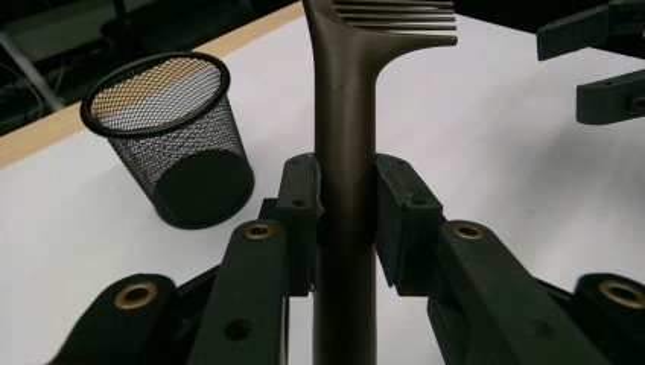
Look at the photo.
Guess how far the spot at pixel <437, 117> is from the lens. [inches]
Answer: 12.7 inches
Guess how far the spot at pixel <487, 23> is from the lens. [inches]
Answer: 17.6 inches
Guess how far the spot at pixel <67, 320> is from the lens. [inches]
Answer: 8.3 inches
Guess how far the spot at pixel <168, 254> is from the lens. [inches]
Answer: 9.4 inches
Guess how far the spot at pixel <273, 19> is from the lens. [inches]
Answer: 20.5 inches
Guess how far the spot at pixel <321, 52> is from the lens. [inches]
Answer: 3.5 inches
